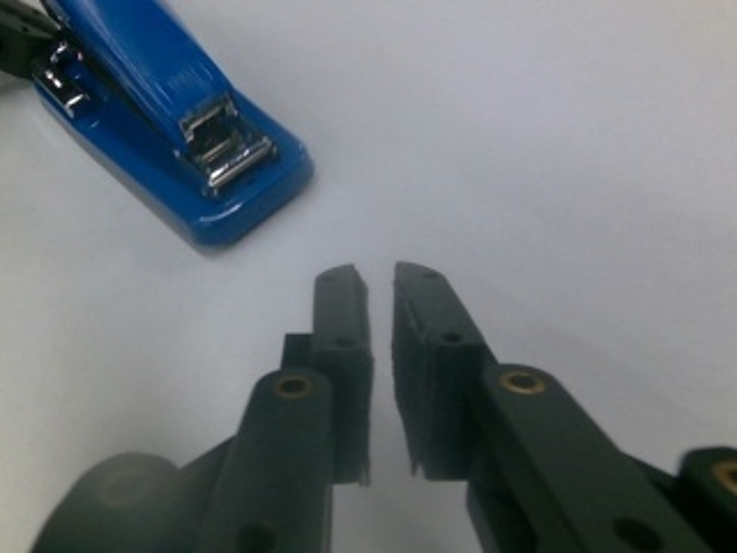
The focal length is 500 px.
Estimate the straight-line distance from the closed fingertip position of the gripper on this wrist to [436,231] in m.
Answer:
0.06

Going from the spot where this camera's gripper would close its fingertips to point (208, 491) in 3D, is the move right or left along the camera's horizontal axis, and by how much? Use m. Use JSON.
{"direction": "left", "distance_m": 0.019}

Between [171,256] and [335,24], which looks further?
[335,24]

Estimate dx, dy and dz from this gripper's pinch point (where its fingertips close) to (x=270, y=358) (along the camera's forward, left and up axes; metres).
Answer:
(0.028, 0.028, -0.017)

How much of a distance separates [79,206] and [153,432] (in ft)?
0.30

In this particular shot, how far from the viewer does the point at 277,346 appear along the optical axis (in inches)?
5.61

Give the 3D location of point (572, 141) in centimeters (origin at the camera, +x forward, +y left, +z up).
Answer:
(18.1, -7.1, 4.7)

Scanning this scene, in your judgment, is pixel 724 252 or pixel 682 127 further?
pixel 682 127

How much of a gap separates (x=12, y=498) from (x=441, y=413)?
0.12 metres

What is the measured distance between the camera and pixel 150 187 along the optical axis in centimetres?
16.2

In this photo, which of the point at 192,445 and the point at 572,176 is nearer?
the point at 192,445

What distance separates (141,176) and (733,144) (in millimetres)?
201

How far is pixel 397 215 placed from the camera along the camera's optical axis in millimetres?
166

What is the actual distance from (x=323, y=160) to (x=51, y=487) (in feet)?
0.43

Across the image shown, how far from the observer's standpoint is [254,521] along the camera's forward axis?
49 millimetres

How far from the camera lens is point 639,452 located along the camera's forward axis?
0.13 metres

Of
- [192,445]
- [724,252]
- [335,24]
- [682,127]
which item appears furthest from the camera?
[335,24]

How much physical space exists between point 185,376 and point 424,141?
0.12 meters

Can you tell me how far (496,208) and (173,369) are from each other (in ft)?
0.37

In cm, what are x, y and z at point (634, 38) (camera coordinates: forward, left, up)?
(20.9, -10.7, 9.6)

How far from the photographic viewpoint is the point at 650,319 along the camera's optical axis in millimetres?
145

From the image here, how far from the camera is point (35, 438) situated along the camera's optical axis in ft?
0.43

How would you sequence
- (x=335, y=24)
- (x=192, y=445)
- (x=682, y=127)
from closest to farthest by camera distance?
(x=192, y=445), (x=682, y=127), (x=335, y=24)

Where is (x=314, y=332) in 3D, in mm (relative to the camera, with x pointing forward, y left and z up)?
(81, 9, -9)

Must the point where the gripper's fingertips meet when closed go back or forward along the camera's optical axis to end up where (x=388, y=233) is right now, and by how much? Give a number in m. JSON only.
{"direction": "forward", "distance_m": 0.049}

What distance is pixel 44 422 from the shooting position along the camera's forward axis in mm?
132

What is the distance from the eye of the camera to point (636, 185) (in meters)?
0.17
